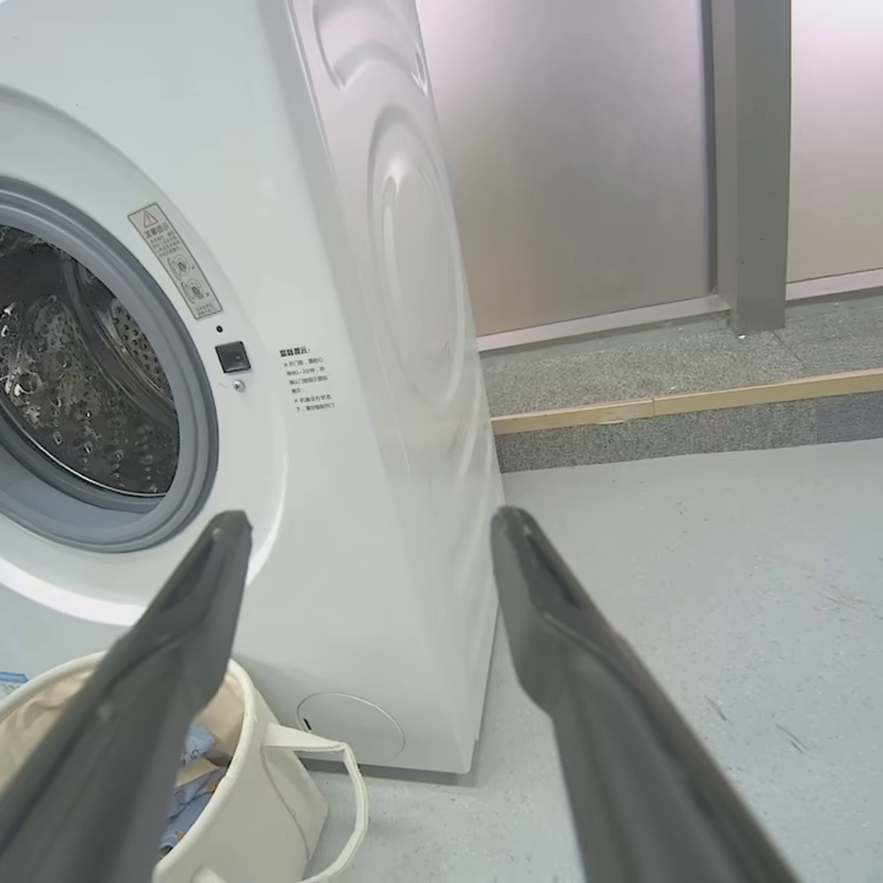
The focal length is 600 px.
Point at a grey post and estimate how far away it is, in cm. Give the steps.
Position in the image: (747, 161)
Edge pixels: (712, 167), (789, 166)
Size in the image = √((789 − 712)² + (167 − 166)²) = 77 px
True size ≈ 12.5 cm
Distance = focal length × true size ÷ size in the image = 600 × 12.5 ÷ 77 = 97.4 cm
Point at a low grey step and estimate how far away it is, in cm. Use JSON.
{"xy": [694, 350], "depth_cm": 113.4}
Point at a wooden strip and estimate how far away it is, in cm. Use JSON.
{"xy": [817, 386], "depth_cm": 93.7}
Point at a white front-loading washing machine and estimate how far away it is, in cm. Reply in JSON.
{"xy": [375, 369], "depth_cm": 44.2}
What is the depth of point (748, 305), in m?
1.113
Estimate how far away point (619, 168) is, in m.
1.153
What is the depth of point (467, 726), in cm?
59.0
